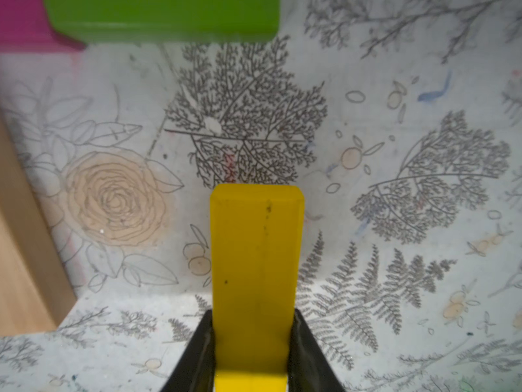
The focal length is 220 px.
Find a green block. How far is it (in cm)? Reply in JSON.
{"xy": [92, 21], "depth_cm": 5.8}
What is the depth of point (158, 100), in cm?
7.8
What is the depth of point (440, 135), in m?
0.09
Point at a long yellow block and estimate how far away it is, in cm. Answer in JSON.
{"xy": [245, 321], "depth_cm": 7.8}
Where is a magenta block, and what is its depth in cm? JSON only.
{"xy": [23, 18], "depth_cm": 5.6}
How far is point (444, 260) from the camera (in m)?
0.12
